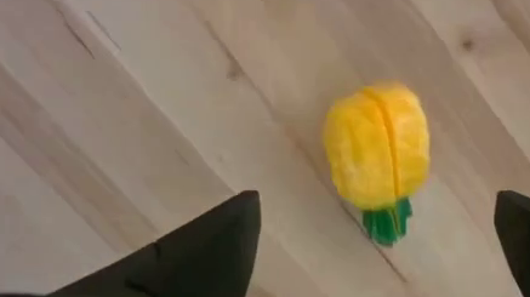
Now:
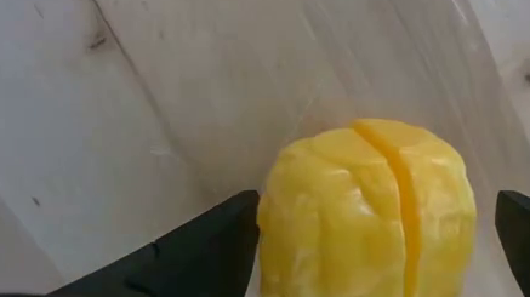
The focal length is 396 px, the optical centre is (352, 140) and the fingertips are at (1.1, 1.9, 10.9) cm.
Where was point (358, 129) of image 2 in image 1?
[362, 91]
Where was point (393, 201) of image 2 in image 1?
[380, 119]
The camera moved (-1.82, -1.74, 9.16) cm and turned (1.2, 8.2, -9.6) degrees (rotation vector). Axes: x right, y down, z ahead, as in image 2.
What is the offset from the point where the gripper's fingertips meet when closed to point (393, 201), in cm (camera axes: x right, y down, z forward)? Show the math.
Match in image 1: (380, 119)
Lens distortion: small
With the camera's turn undone = (380, 119) rotated by (-1.2, -8.2, 9.6) degrees = (326, 128)
Shift in y = 128 − 201 = -73 px
Pixels from centre = 128 − 140 = -12 px
Depth = (focal length × move down − pixels from centre × move ahead) / shift = (396 × (-1.74) − (-12) × 9.16) / (-73) = (-689.04 − (-109.92)) / (-73) = -579.12 / (-73) = 7.9 cm
Right of the camera = (x − centre x) × depth / focal length = (393 − 352) × 7.9 / 396 = 0.8 cm
Down from the camera = (y − centre y) × depth / focal length = (201 − 140) × 7.9 / 396 = 1.2 cm
Offset = (right, down, depth) − fingertips = (0.8, 1.2, 7.9) − (1.1, 1.9, 10.9) = (-0.3, -0.7, -3.0) cm
Between the fingers? maybe
